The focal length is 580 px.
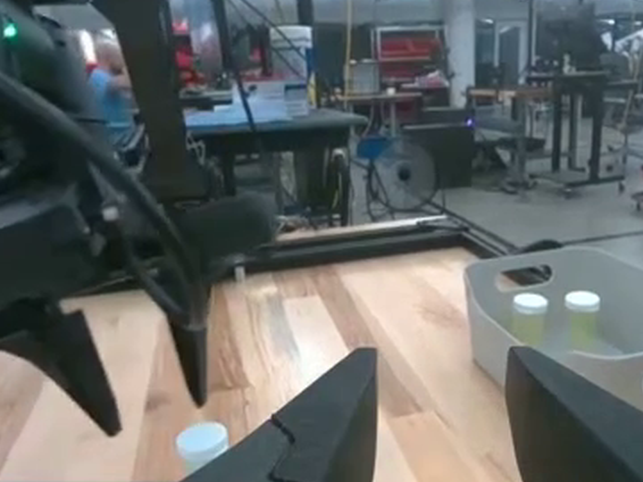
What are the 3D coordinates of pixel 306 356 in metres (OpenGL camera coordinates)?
(-0.013, -0.106, -0.532)

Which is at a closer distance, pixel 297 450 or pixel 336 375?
pixel 297 450

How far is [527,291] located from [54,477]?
40.1cm

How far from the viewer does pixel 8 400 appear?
0.50 meters

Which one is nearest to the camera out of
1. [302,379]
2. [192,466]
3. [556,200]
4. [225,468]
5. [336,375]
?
[225,468]

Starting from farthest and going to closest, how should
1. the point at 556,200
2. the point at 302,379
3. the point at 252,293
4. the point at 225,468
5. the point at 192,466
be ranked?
the point at 556,200 > the point at 252,293 > the point at 302,379 > the point at 192,466 > the point at 225,468

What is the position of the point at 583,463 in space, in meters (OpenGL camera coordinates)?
(0.033, -0.028, -0.069)

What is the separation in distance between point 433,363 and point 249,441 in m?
0.45

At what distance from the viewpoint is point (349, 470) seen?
7.3 centimetres

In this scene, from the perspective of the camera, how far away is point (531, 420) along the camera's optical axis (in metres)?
0.09

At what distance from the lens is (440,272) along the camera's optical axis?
712mm

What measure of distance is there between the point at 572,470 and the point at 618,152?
4.74 metres

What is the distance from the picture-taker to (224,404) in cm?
46.4

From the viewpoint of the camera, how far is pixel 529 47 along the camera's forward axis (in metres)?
4.07

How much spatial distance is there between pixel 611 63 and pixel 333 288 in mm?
4084

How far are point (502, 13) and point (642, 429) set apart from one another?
4591mm

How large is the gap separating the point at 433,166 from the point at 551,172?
3.394 feet

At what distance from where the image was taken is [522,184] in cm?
412.8

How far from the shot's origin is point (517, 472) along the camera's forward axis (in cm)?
35.5

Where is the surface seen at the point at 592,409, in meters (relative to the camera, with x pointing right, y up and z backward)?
(0.036, -0.023, -0.073)

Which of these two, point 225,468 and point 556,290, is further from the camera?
point 556,290

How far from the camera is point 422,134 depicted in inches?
148.52

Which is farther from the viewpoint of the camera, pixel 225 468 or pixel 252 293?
pixel 252 293
